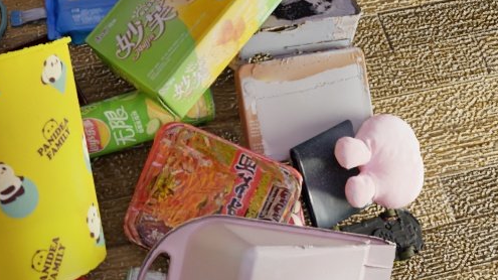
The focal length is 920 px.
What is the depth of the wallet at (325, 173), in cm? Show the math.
Edges: (330, 127), (330, 228)
Actual size ≈ 12.8 cm
Size in pixels = 228 − 127 = 101 px
Depth = focal length × actual size ÷ size in pixels = 920 × 12.8 ÷ 101 = 116.6 cm
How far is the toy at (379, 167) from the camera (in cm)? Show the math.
Edges: (385, 113), (385, 207)
Actual size ≈ 11.8 cm
Size in pixels = 207 − 113 = 94 px
Depth = focal length × actual size ÷ size in pixels = 920 × 11.8 ÷ 94 = 115.5 cm
